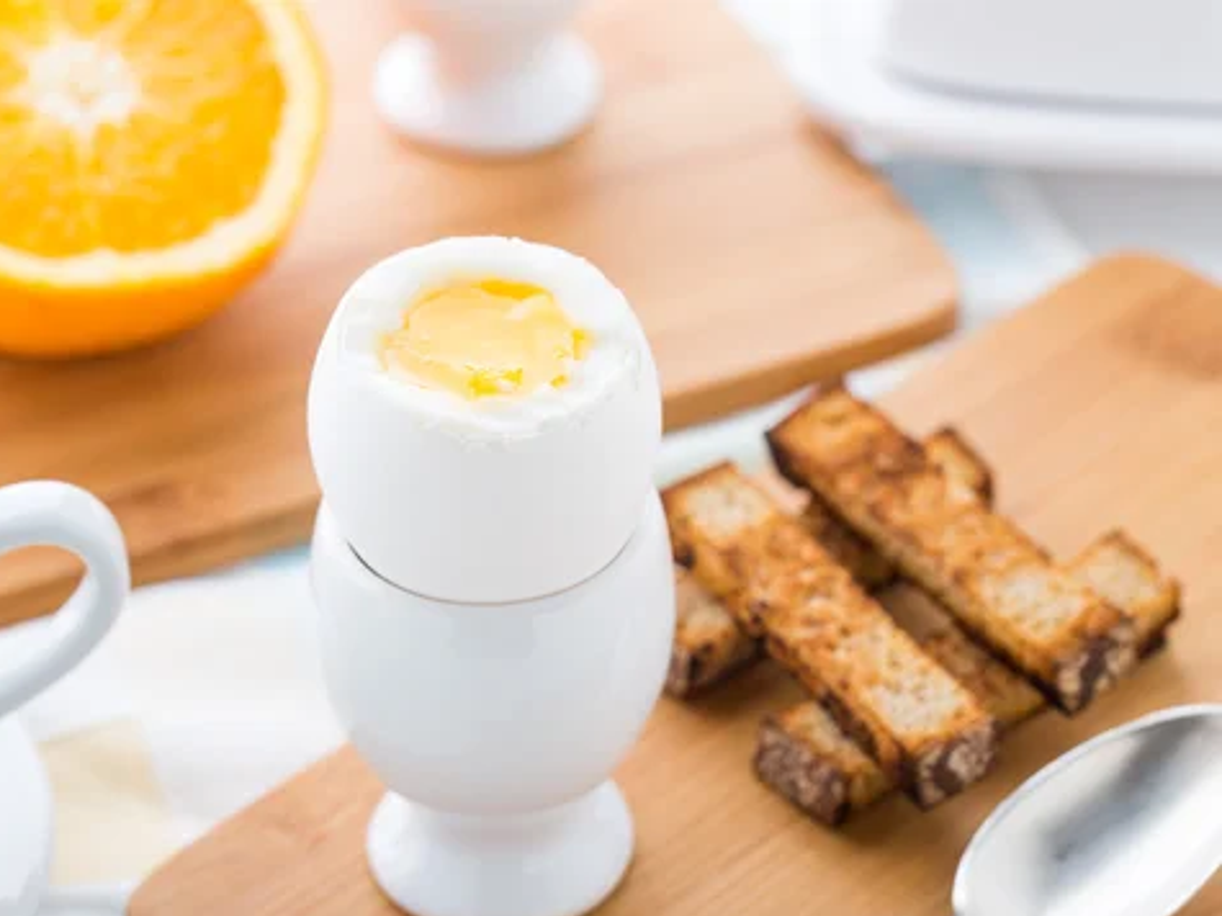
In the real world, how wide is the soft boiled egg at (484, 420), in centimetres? 4.5
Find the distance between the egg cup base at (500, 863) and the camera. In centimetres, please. 49.6
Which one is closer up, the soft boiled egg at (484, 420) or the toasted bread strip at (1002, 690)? soft boiled egg
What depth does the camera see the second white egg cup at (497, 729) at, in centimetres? 46.6
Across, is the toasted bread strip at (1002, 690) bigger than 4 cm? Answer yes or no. no
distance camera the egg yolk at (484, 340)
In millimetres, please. 452
